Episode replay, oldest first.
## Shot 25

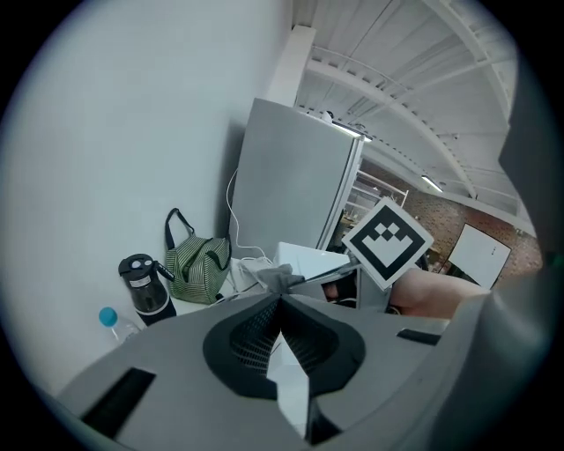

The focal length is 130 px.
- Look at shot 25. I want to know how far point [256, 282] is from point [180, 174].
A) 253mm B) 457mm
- B)
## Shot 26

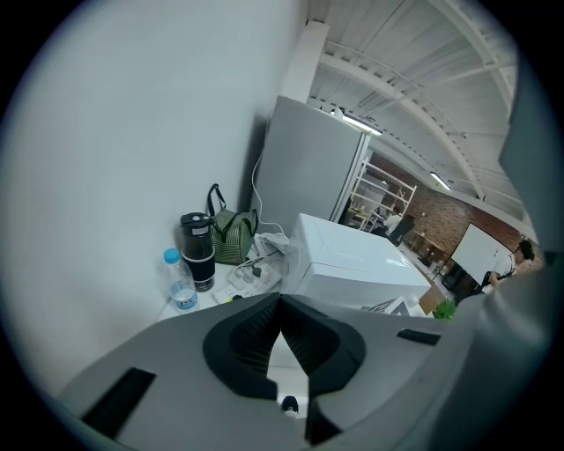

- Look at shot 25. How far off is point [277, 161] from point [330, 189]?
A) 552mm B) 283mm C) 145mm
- B)
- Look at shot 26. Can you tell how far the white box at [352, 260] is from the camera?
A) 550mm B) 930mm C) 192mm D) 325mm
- D)
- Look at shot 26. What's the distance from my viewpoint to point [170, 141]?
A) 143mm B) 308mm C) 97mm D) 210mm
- D)
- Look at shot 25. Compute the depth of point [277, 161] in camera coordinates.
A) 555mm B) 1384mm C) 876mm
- A)
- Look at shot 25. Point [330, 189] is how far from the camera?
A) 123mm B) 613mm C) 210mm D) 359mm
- B)
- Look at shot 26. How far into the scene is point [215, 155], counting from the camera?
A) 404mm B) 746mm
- A)
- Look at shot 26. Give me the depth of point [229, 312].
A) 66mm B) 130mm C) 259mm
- A)
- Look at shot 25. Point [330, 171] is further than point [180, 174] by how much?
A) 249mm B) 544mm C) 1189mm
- A)
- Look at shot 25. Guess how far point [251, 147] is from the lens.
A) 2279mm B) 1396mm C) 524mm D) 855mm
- C)
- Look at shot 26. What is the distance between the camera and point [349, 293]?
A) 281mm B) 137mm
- A)
